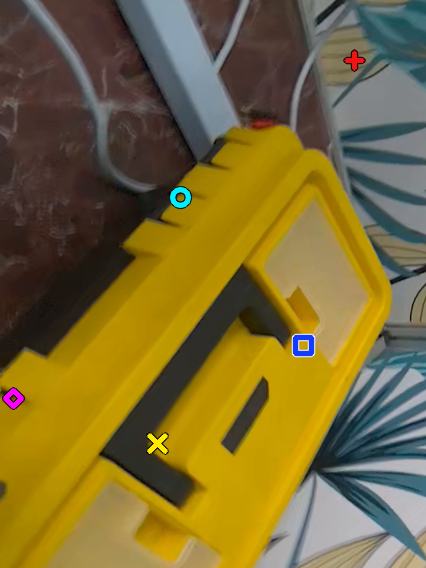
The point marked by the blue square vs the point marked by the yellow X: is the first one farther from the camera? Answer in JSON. {"answer": true}
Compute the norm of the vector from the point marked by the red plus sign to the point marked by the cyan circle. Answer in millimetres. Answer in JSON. {"answer_mm": 486}
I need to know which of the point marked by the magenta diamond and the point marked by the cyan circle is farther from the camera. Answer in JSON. {"answer": "point marked by the cyan circle"}
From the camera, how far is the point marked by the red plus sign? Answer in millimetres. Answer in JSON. {"answer_mm": 690}
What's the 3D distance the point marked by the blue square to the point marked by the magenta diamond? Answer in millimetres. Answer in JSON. {"answer_mm": 167}
